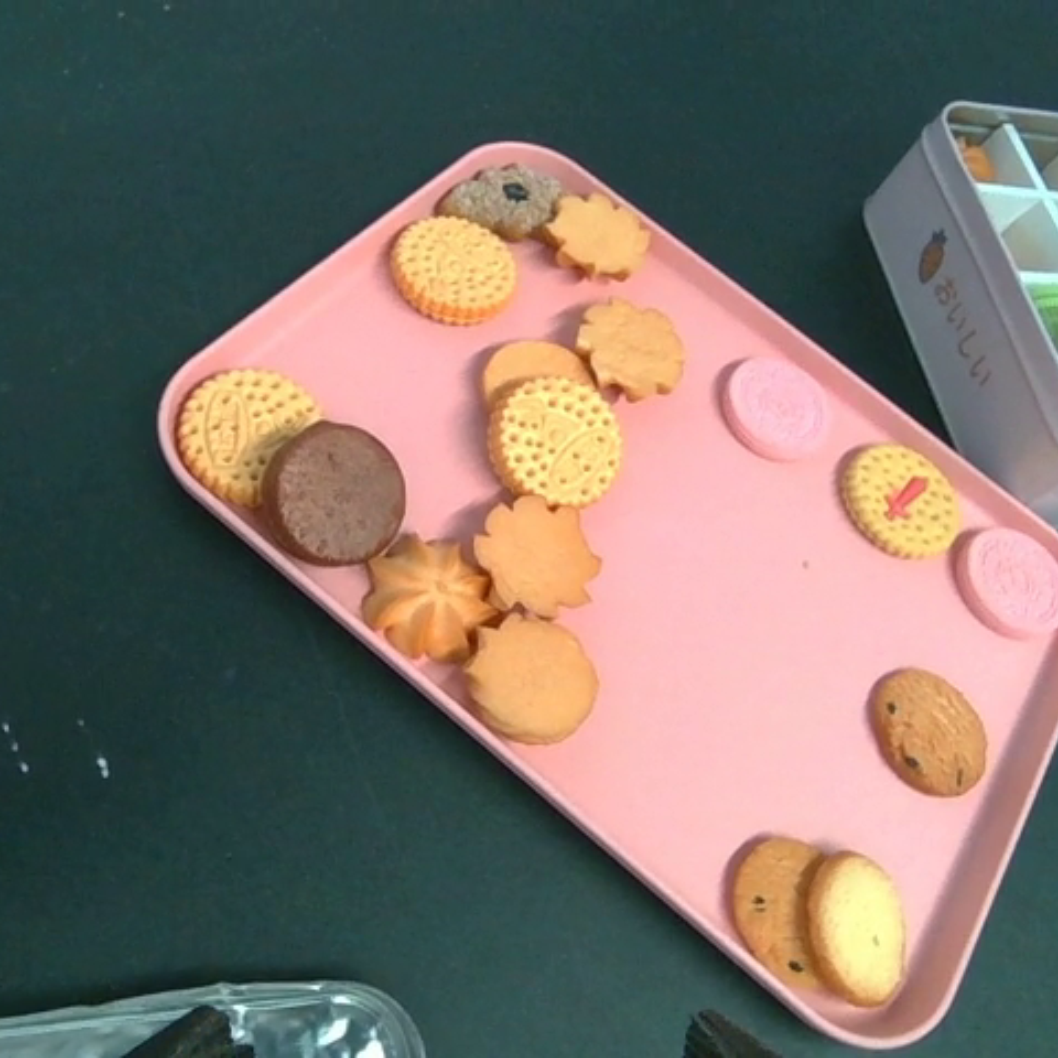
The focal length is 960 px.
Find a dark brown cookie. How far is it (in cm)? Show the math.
Location: (331, 474)
Edges: (263, 493), (404, 493)
Size in pixels = 404 - 263 = 141 px
True size ~ 4.3 cm
Distance = focal length * true size / size in pixels = 960 * 4.3 / 141 = 29.3 cm
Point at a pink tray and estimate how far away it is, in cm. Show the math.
Location: (721, 754)
Edges: (325, 260), (1013, 847)
Size in pixels = sqrt((1013 - 325)**2 + (847 - 260)**2) = 904 px
True size ~ 30.6 cm
Distance = focal length * true size / size in pixels = 960 * 30.6 / 904 = 32.5 cm
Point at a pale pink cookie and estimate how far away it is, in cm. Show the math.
Location: (1012, 583)
Edges: (969, 541), (1055, 626)
Size in pixels = sqrt((1055 - 969)**2 + (626 - 541)**2) = 121 px
True size ~ 4.4 cm
Distance = focal length * true size / size in pixels = 960 * 4.4 / 121 = 34.9 cm
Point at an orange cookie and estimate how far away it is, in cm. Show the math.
Location: (455, 265)
Edges: (391, 271), (514, 271)
Size in pixels = 514 - 391 = 123 px
True size ~ 4.7 cm
Distance = focal length * true size / size in pixels = 960 * 4.7 / 123 = 36.7 cm
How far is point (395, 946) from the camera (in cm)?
26.2
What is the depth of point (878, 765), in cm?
31.8
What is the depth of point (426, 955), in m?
0.26
